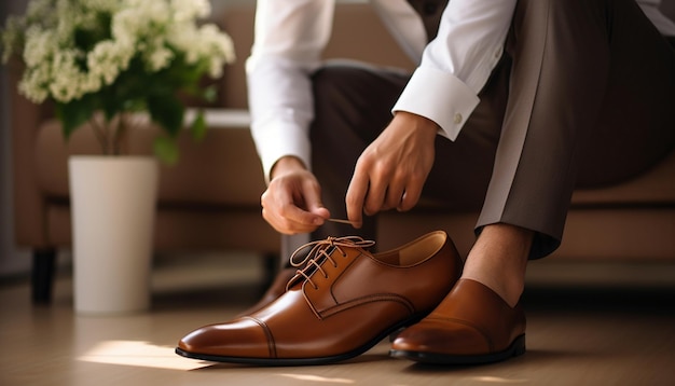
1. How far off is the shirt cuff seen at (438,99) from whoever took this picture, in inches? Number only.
55
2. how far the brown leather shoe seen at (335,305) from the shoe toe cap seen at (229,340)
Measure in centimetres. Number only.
11
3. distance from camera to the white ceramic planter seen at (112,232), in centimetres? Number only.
192
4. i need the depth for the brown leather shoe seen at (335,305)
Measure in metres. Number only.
1.38
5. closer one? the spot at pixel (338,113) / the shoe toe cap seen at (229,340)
shoe toe cap seen at (229,340)
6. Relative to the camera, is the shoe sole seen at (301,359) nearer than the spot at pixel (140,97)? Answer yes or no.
yes
